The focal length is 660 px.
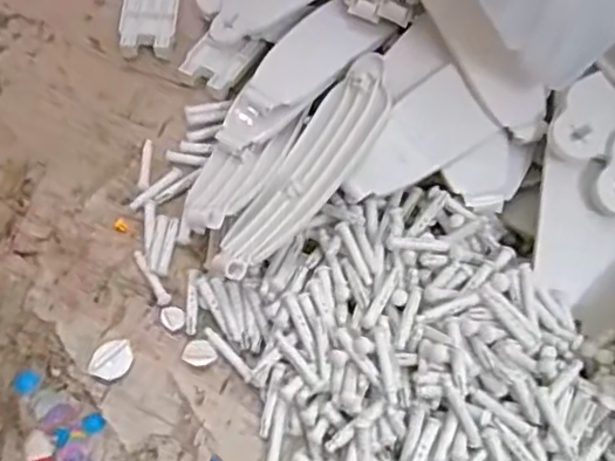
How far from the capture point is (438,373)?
32.7cm

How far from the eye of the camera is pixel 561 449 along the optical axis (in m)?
0.319

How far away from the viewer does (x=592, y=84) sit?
384 mm

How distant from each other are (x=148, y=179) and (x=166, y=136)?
41 mm

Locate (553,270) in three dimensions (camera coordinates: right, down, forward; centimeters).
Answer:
(13.5, 2.2, 36.2)

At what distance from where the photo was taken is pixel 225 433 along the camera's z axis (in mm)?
349

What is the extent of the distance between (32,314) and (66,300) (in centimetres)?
2.0

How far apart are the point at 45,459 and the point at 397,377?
0.186 m

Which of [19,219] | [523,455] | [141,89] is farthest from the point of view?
[141,89]

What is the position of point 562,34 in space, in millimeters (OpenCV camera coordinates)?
(129, -99, 334)

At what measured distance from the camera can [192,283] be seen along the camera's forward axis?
14.89 inches

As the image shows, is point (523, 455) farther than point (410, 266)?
No

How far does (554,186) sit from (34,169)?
0.320 metres

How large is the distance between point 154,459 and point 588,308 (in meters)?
0.247

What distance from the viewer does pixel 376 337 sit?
1.106 feet

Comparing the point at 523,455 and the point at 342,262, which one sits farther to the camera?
the point at 342,262

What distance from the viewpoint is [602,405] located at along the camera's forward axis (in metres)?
0.328

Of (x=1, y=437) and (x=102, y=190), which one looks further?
(x=102, y=190)

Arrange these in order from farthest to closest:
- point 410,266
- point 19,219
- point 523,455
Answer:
point 19,219
point 410,266
point 523,455

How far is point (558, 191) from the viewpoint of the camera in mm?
372

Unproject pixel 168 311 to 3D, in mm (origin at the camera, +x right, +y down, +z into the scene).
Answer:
(-80, 47, 376)

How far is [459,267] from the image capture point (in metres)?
0.362

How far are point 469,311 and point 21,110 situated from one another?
0.325 meters
